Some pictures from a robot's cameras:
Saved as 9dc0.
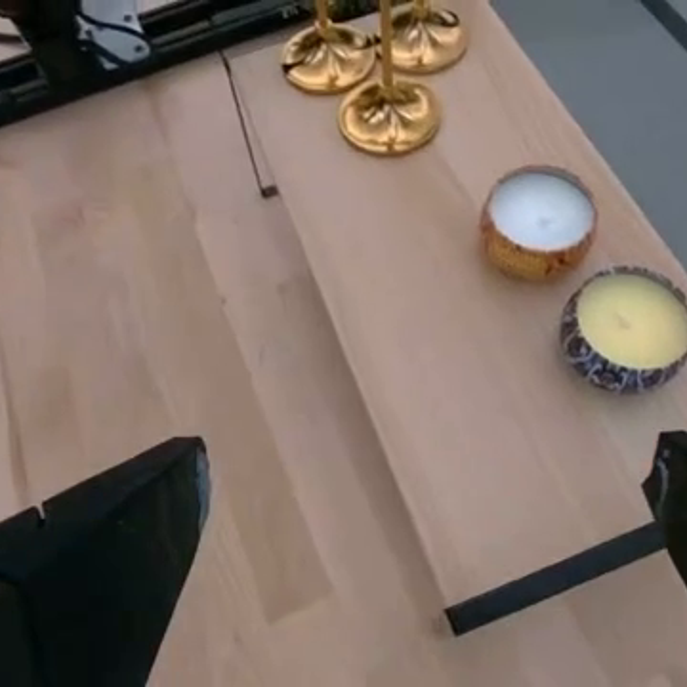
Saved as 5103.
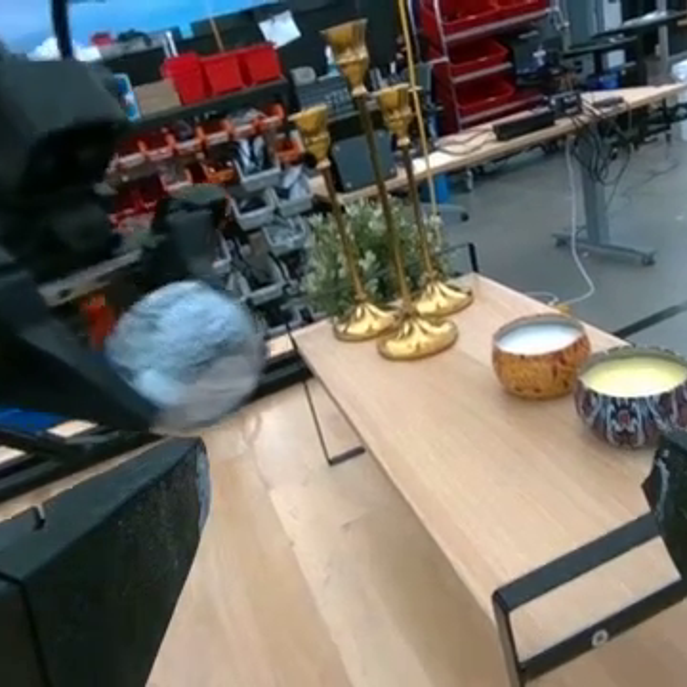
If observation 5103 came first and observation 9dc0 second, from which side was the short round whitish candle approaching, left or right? left
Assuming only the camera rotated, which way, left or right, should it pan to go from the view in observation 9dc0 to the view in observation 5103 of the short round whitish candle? right
